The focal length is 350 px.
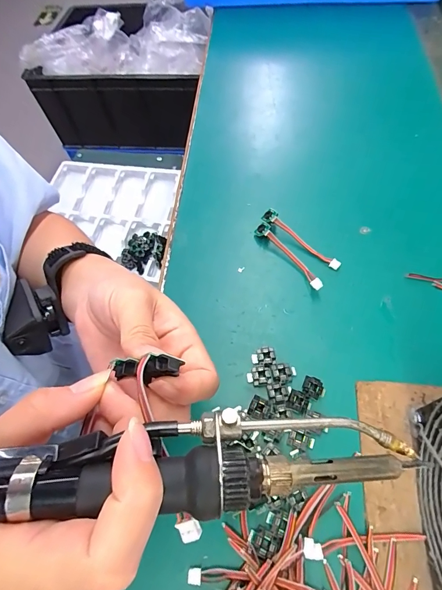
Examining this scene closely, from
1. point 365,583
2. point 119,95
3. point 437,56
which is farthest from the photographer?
point 119,95

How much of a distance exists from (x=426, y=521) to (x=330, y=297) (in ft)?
0.56

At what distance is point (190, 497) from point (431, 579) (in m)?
0.19

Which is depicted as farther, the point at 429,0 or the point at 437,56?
the point at 429,0

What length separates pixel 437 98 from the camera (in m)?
0.43

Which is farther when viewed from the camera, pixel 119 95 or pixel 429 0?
pixel 119 95

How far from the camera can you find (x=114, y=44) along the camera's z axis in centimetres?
101.9

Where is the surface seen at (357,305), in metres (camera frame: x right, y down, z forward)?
(0.119, 0.009, 0.302)

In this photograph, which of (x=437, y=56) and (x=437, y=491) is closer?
(x=437, y=491)

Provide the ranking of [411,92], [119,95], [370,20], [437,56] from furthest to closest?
[119,95] → [370,20] → [437,56] → [411,92]

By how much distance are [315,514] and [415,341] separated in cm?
15.4

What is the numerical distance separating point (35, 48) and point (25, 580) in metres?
1.16

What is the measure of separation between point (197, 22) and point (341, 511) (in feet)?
3.75

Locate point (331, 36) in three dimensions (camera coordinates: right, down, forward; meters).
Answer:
(0.167, -0.391, 0.527)

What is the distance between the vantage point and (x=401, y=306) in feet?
0.98

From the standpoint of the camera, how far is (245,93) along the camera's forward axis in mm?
500

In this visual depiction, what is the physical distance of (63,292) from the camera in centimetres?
26.2

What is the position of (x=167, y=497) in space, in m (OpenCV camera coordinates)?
(-0.018, 0.068, 0.117)

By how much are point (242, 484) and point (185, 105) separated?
0.96m

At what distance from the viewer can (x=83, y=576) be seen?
3.72 inches

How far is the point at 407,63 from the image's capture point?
452 millimetres

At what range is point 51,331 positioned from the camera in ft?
0.84

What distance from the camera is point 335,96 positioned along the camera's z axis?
0.47 m
